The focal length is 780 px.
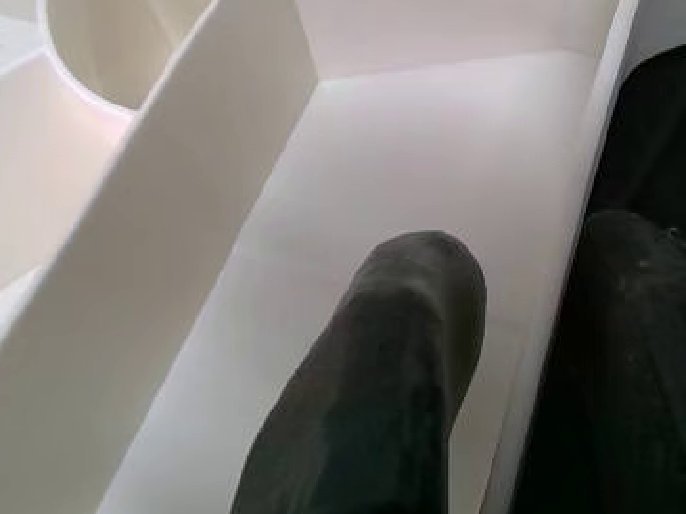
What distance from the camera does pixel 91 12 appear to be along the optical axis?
5.34 inches

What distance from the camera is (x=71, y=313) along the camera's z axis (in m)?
0.109

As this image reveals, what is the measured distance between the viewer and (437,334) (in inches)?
2.78

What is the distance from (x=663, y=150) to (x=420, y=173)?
0.148 feet

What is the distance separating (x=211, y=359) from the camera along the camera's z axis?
0.428 feet

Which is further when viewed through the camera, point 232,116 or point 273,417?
point 232,116

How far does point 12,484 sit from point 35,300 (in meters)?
0.022

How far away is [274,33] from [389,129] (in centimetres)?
2.7

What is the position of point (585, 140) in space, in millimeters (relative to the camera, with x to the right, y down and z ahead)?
(33, -16, 102)

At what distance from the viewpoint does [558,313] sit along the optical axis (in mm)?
82

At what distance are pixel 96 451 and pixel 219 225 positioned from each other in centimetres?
4.2

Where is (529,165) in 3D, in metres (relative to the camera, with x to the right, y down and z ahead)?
(0.033, -0.016, 0.135)

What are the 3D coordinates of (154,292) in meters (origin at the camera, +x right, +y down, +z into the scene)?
(-0.029, 0.005, 0.127)

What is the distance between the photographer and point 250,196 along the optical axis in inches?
5.80

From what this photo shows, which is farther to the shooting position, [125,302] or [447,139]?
[447,139]

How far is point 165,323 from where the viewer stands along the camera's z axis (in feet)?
0.427

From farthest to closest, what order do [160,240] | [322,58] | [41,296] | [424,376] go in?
[322,58] > [160,240] > [41,296] > [424,376]

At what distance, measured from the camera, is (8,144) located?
0.134m

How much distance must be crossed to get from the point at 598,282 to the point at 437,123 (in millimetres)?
72

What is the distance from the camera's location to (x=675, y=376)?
0.062 metres

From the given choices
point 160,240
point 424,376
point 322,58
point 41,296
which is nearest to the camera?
point 424,376

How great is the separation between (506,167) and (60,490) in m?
0.084

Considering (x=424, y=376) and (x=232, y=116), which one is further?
(x=232, y=116)
